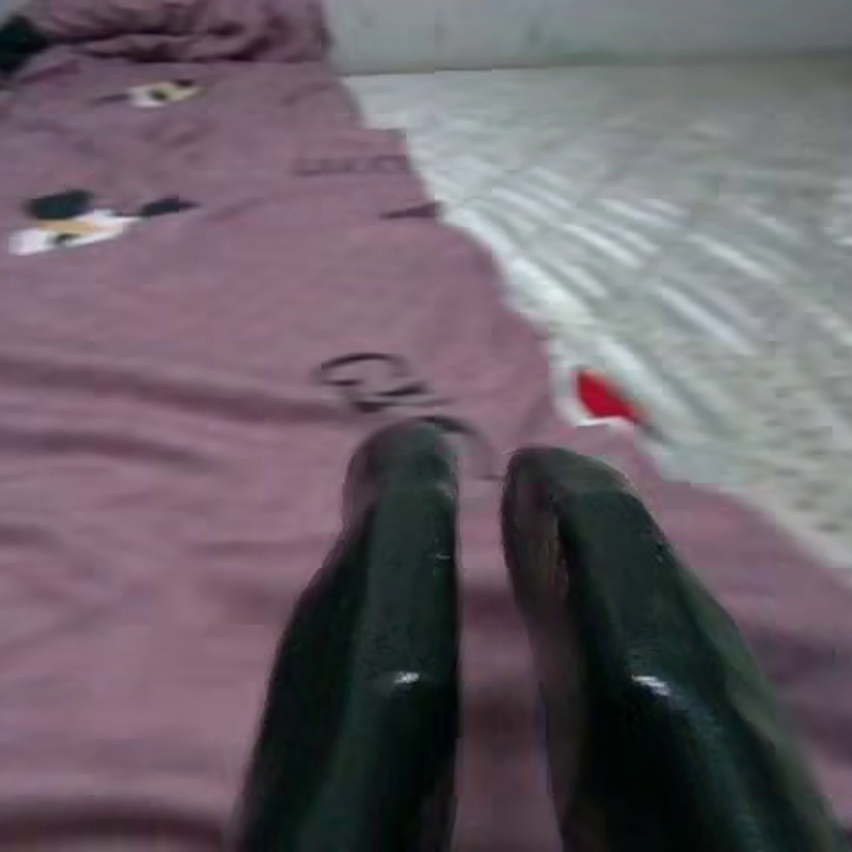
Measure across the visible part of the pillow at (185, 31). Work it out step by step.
Physical size ≈ 40.1 cm
Endpoints: (41, 31), (323, 31)
Size in pixels = 323 - 41 = 282 px
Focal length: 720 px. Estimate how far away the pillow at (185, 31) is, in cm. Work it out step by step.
Depth = focal length * physical size / size in pixels = 720 * 40.1 / 282 = 102.4 cm
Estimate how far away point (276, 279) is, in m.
0.442
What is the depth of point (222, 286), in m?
0.436
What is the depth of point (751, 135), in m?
0.823
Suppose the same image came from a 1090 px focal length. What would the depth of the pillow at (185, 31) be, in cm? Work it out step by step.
Depth = focal length * physical size / size in pixels = 1090 * 40.1 / 282 = 155.0 cm
